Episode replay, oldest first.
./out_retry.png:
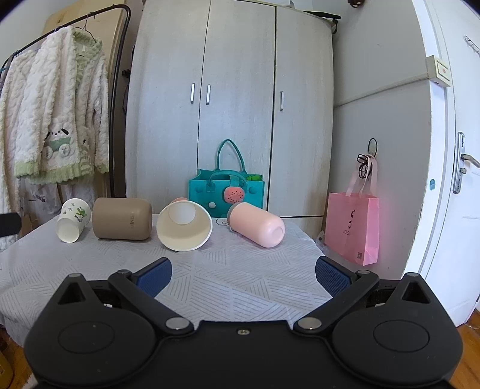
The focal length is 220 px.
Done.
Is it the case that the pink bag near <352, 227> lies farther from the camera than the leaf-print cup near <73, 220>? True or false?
true
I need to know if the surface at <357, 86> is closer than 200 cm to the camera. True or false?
true
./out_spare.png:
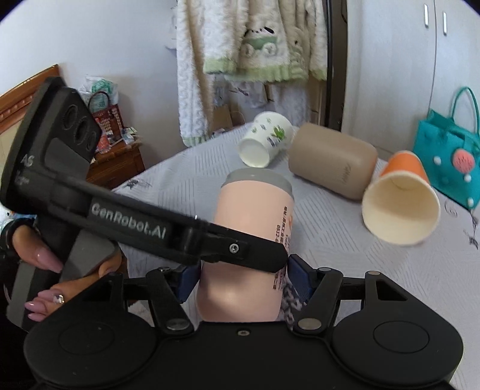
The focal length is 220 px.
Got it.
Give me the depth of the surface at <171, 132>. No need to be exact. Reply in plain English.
137 cm from the camera.
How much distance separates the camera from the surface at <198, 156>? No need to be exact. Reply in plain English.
36 cm or so.
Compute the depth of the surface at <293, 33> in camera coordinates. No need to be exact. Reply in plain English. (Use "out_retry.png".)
About 87 cm from the camera.
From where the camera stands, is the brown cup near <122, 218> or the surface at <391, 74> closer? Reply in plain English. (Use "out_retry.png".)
The brown cup near <122, 218> is closer.
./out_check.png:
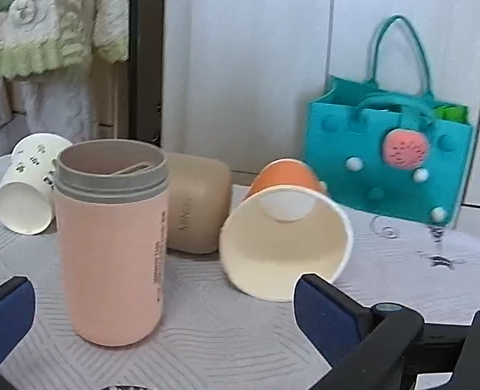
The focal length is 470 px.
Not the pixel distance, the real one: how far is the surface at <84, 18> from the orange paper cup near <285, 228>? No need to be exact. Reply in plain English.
About 75 cm.
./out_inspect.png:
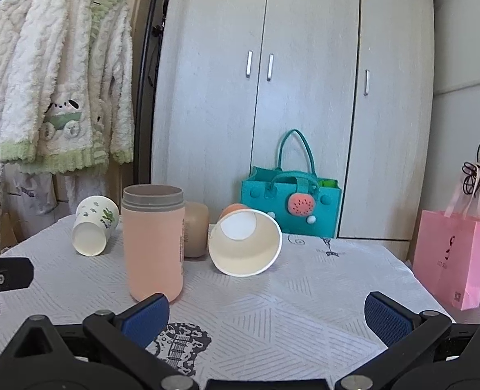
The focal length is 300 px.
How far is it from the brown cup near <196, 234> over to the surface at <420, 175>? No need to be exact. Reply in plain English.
My estimate is 101 cm.
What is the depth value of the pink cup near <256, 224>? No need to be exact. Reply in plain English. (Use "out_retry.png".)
37 cm or so.
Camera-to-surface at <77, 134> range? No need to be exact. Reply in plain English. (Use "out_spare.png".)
The depth is 11 cm.
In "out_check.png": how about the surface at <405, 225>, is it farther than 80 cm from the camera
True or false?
false
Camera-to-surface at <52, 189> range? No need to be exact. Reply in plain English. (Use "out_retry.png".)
Around 90 cm.
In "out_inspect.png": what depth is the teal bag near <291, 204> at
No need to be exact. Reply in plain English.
82 cm or so.
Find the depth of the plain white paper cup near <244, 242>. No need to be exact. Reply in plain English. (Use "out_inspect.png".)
The camera is 37 cm from the plain white paper cup near <244, 242>.
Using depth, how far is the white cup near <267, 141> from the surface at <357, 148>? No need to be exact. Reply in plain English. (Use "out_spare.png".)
Estimated: 12 cm.
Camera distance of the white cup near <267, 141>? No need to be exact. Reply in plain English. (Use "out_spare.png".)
Somewhere near 29 cm.
